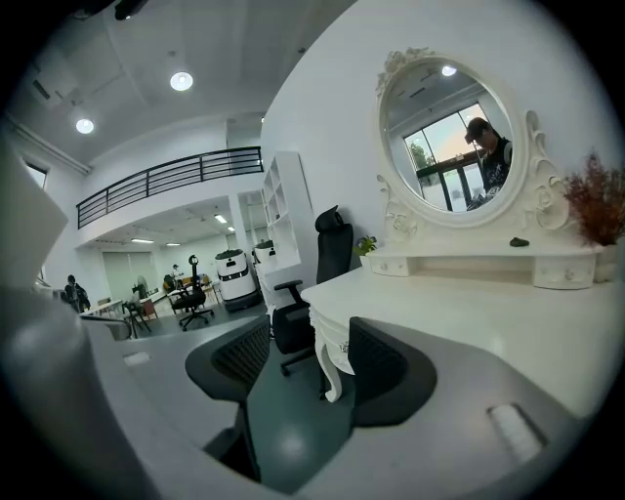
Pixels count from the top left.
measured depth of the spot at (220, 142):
2.99 m
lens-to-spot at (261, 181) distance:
3.31 m
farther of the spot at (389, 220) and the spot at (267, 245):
The spot at (267, 245)
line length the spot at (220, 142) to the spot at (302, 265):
4.03 m
